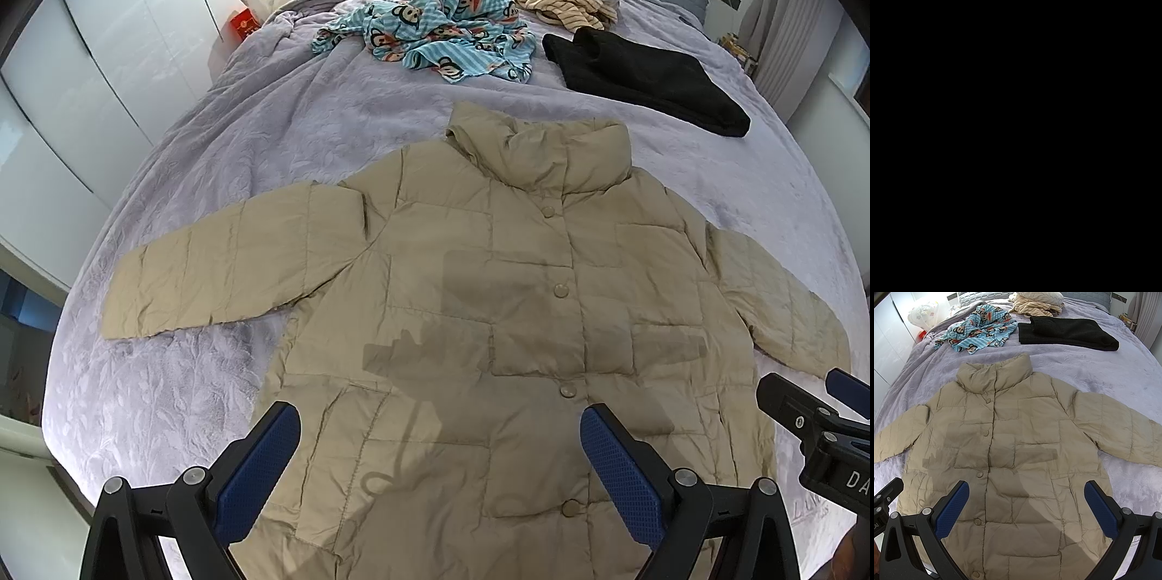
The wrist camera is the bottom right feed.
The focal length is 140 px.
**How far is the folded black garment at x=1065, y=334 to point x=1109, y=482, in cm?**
roughly 58.5 cm

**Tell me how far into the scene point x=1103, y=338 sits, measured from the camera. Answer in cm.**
roughly 41.2 cm

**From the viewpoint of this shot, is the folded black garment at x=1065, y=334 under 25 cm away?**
no

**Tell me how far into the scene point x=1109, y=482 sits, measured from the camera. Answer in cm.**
roughly 24.0 cm

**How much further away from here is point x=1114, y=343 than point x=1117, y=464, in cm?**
roughly 13.9 cm

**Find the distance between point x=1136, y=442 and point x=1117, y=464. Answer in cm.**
roughly 8.7 cm

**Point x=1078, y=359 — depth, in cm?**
roughly 41.5 cm

